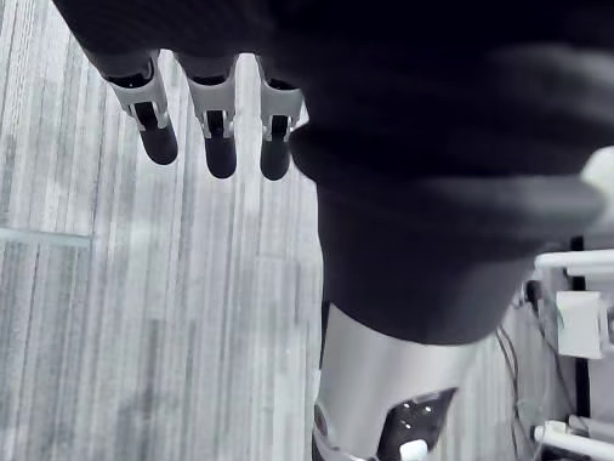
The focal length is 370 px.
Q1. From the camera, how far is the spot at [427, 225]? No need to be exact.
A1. 0.06 m

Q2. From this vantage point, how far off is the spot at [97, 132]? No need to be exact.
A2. 0.59 m

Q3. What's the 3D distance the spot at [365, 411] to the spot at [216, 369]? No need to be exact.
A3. 0.67 m

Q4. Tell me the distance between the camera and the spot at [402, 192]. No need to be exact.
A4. 0.06 m

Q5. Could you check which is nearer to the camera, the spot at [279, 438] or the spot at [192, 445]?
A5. The spot at [192, 445]

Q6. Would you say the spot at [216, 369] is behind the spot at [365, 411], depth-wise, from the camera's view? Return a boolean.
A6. True

